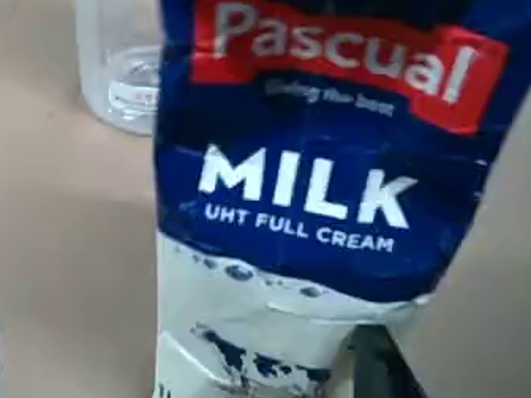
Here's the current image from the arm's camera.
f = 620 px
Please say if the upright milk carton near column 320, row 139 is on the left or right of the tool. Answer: Right.
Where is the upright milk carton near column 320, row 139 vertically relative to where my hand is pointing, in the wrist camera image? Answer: Up by 5.3 centimetres.
